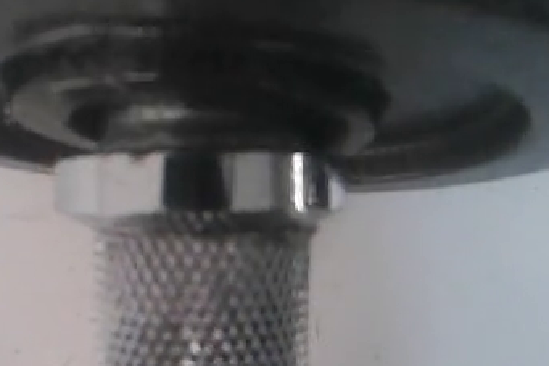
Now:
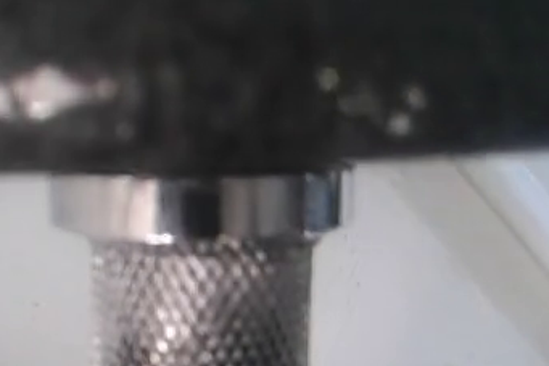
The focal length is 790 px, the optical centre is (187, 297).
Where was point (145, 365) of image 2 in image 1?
moved
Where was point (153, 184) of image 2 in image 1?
moved
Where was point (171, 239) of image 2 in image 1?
moved
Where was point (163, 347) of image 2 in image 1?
moved
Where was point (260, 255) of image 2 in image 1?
moved
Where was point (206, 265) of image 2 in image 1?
moved
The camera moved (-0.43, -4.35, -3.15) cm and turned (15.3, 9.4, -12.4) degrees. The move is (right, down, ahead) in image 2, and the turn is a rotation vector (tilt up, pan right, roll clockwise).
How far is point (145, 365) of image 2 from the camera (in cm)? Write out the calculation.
In image 1: it moved, so can't triangulate
Depth ≈ 8.2 cm
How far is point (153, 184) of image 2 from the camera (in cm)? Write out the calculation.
In image 1: it moved, so can't triangulate
Depth ≈ 7.7 cm
